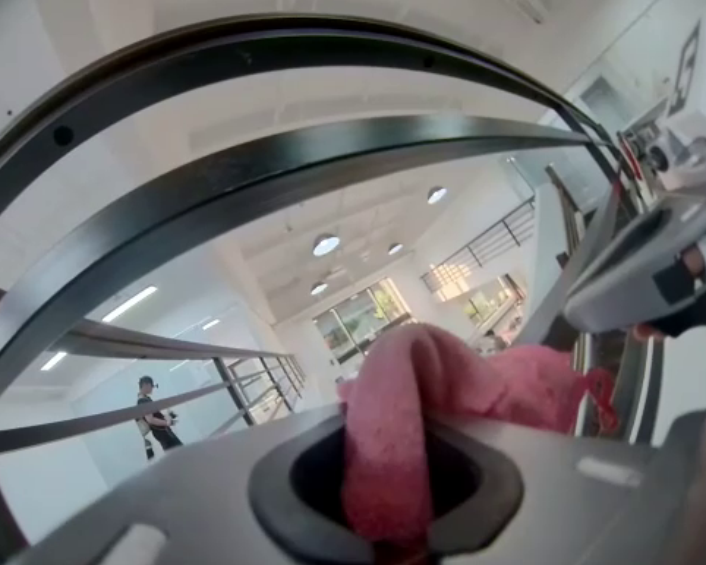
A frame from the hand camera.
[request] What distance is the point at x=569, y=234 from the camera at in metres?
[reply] 2.5 m from the camera.
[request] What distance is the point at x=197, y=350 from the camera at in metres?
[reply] 0.9 m from the camera.
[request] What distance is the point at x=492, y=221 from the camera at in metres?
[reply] 4.9 m from the camera.
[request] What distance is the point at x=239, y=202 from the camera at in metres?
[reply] 0.1 m from the camera.
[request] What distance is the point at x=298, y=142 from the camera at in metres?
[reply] 0.1 m from the camera.
